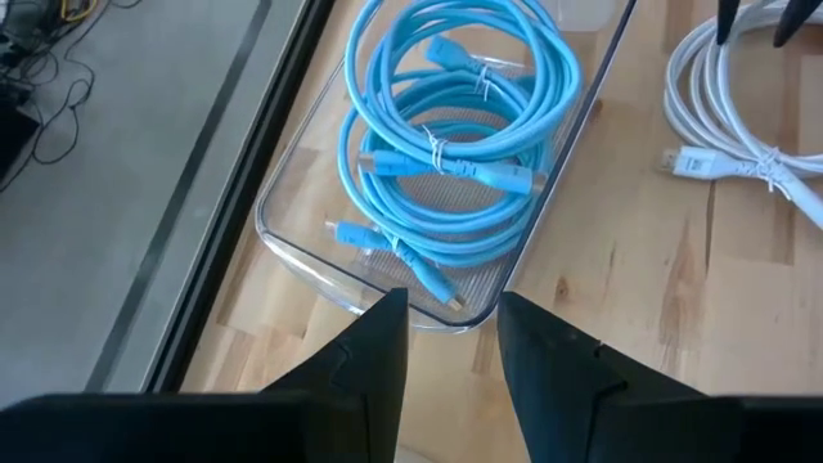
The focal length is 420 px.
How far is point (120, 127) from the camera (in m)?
1.968
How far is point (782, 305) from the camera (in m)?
0.245
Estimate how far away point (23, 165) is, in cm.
205.5
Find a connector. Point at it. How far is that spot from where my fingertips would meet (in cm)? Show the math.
Where the fingertips would meet: at (453, 309), depth ≈ 11.0 cm
Connector: at (381, 162), depth ≈ 26.5 cm
Ahead = object depth - fingertip depth = 26.5 - 11.0 = 15.5 cm
Right of the fingertips ≈ -3.2 cm
Down from the fingertips ≈ -6.6 cm
Distance = √(ahead² + right² + down²) = √(15.5² + (-3.2)² + (-6.6)²) = 17.1 cm
